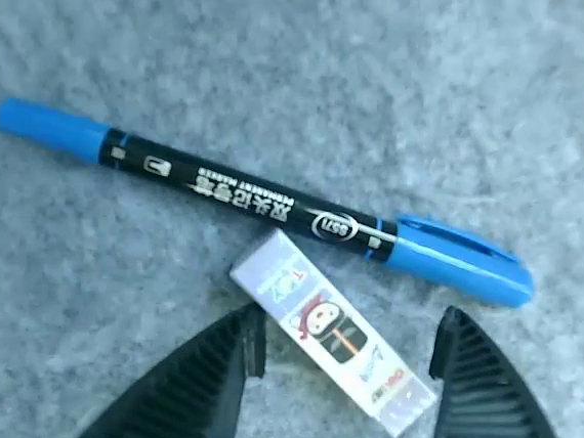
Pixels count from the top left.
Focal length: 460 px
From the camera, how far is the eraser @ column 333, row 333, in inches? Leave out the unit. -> 4.6
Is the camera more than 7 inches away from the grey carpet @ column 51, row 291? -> no
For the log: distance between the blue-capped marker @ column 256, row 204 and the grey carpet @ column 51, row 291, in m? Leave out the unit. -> 0.060
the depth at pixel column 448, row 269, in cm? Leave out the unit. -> 12.2
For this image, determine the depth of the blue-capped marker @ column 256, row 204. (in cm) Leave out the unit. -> 11.8
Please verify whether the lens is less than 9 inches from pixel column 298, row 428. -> yes
